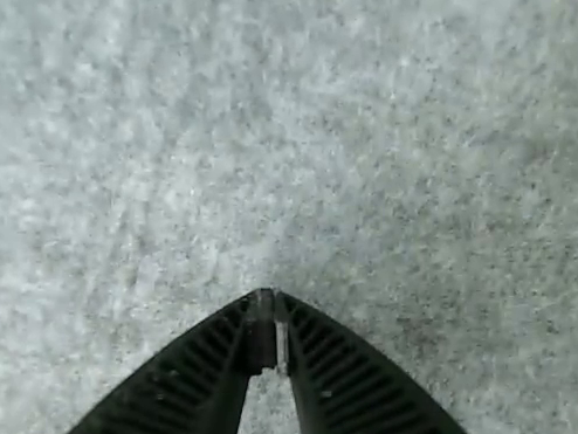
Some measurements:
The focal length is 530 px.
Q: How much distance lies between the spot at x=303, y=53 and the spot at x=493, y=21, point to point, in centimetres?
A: 4.1 centimetres
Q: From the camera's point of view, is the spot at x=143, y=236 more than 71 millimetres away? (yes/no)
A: yes
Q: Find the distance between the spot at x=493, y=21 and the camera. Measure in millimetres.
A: 113 millimetres
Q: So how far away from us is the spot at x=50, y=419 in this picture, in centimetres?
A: 14.0 centimetres
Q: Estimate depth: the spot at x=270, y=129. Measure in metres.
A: 0.120 metres
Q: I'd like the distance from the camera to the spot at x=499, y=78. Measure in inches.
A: 4.6 inches
